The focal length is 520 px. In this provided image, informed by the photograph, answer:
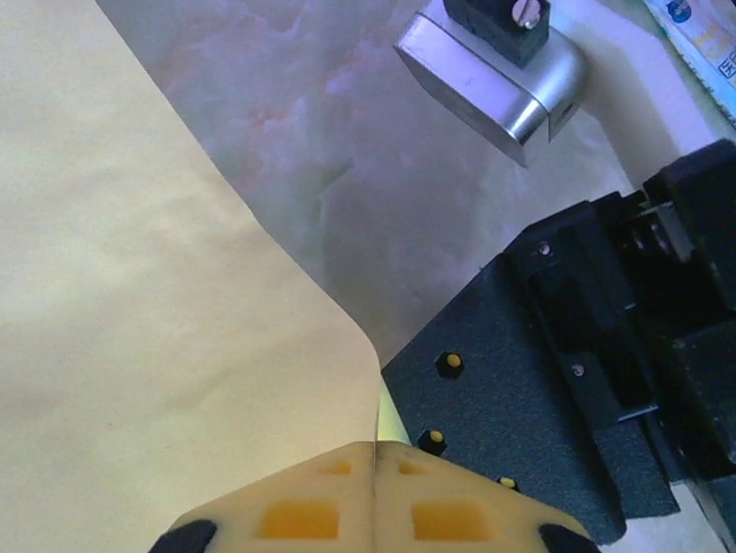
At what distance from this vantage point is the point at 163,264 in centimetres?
13.7

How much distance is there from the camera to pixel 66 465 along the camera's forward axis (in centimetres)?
11.4

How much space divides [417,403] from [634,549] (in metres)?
0.136

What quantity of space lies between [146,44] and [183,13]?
1.8cm

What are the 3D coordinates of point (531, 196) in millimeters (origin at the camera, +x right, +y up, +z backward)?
(69, 34, -218)

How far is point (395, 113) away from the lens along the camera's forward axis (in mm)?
193

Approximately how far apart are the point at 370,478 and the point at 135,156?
111mm

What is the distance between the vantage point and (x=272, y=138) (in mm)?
164

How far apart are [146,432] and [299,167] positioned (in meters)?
0.090

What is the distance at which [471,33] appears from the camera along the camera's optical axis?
0.115m

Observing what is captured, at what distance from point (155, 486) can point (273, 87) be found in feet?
0.406

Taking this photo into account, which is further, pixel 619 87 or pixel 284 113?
pixel 284 113

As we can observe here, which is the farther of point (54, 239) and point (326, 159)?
point (326, 159)

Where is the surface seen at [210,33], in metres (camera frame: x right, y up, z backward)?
(-0.051, 0.078, -0.164)

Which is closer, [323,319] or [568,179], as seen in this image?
[323,319]

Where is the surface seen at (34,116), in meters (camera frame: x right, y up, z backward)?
(-0.086, 0.041, -0.132)

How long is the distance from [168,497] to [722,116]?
382 millimetres

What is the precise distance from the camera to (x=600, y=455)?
0.340 feet

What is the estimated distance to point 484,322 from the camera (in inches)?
4.12

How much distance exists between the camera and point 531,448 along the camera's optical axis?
10.2 cm

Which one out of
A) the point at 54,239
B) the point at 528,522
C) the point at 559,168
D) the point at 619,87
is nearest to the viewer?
the point at 528,522

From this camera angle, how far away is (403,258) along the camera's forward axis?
0.575 ft

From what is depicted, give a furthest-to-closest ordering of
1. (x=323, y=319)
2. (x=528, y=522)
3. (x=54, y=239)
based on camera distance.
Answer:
(x=323, y=319), (x=54, y=239), (x=528, y=522)
